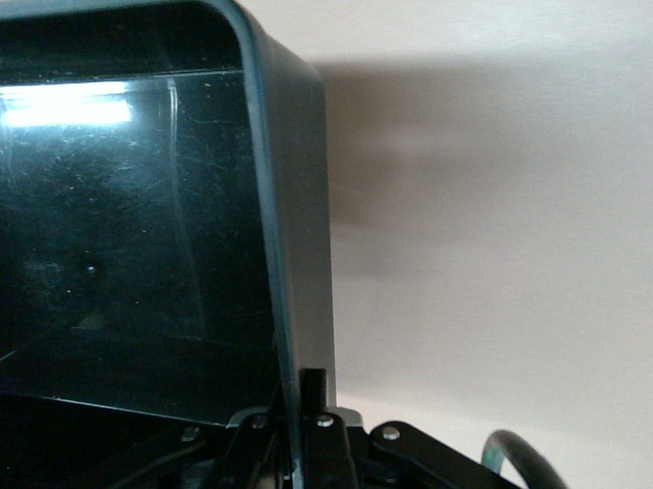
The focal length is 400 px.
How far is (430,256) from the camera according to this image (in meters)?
0.276

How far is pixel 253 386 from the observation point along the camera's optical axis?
0.255m

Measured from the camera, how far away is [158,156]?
22.2cm

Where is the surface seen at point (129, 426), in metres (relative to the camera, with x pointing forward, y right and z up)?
(0.258, -0.132, -0.119)

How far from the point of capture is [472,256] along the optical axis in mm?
266

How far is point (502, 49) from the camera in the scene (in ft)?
0.698

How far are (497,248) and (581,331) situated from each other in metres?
0.082

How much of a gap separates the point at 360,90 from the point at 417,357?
0.204 m

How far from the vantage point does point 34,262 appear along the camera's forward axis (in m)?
0.274

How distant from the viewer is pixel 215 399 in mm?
260

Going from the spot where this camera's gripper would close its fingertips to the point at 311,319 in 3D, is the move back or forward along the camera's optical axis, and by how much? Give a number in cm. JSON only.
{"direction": "back", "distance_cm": 2.1}

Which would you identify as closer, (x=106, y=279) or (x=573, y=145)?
(x=573, y=145)

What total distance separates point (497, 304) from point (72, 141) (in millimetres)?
292

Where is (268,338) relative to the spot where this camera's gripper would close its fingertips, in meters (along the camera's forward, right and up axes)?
(0.088, -0.028, 0.000)

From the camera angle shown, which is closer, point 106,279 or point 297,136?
point 297,136

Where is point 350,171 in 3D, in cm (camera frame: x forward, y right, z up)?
(27.0, 1.5, 5.1)

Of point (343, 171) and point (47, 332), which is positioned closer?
point (343, 171)

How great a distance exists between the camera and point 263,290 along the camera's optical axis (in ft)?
0.781

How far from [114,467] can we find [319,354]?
81 millimetres

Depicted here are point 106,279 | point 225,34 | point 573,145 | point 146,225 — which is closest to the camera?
point 225,34

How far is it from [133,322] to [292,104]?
0.740ft

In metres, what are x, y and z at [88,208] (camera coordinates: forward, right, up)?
(0.248, -0.153, 0.024)

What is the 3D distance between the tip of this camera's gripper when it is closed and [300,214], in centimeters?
8.0

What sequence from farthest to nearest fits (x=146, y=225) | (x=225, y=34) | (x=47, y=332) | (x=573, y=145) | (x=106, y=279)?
(x=47, y=332) > (x=106, y=279) > (x=146, y=225) > (x=573, y=145) > (x=225, y=34)

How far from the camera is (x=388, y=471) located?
105 mm

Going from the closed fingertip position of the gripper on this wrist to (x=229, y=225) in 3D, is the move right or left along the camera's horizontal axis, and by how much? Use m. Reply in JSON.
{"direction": "left", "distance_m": 0.047}

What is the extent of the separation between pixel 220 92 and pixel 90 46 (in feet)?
0.218
